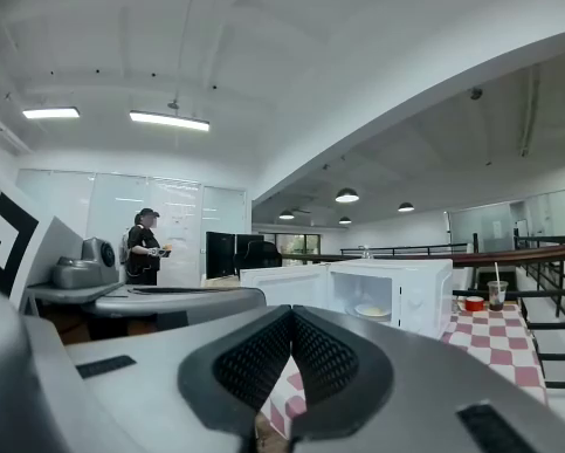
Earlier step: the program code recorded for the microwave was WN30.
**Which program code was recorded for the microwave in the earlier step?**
WN30

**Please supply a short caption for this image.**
Gripper facing an open white microwave

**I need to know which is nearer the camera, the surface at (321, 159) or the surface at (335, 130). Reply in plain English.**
Pretty sure it's the surface at (335, 130).

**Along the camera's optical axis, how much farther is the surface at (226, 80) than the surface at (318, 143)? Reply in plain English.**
Just about 1.3 ft.

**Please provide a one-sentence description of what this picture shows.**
A wide-angle view past a robotic gripper shows an open white microwave on a red and white checked tablecloth, with a person in dark clothing and a cap standing in the background of a bright, white-walled room.

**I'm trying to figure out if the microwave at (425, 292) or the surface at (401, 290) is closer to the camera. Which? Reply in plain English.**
Closer: the microwave at (425, 292)

